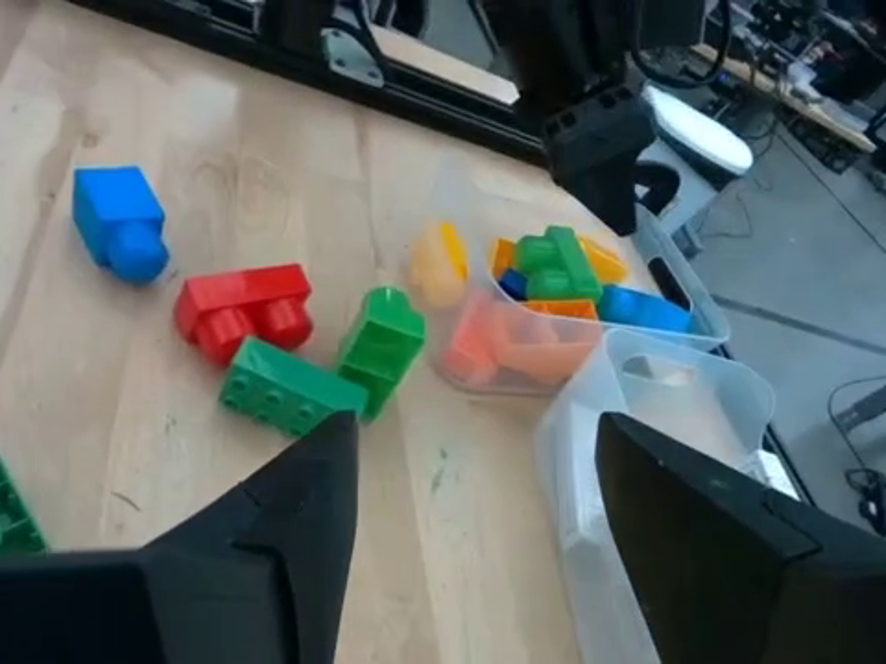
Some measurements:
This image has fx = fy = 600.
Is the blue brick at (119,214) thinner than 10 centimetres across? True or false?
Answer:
true
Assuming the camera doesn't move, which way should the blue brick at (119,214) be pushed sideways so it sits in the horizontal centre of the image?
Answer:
right
